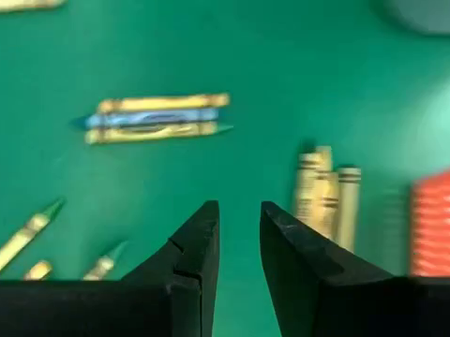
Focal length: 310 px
Which of the green-tipped crayon @ (104, 263) or the yellow crayon @ (198, 101) could be slid right, as the camera sees it, without getting any closer to the other? Answer: the yellow crayon
Imagine showing someone this image flipped left-to-right; which object would they see farther left, the yellow crayon @ (198, 101) or the green-tipped crayon @ (104, 263)? Answer: the yellow crayon
If you swept your eyes up from the bottom edge of the picture, which of the yellow crayon @ (198, 101) or the green-tipped crayon @ (104, 263) would you come to first? Answer: the green-tipped crayon
